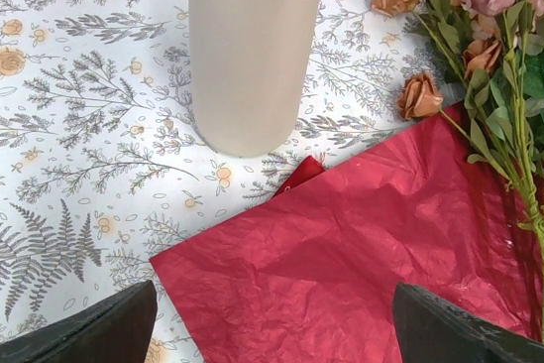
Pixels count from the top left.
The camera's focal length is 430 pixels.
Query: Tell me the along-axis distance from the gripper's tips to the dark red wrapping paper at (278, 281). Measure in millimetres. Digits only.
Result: 128
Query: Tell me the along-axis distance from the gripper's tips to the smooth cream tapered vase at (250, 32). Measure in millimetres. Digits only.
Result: 177
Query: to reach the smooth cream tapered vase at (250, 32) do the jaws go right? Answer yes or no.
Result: no
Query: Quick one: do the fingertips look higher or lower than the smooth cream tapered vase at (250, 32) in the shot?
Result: lower
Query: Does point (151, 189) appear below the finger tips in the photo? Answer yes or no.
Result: no
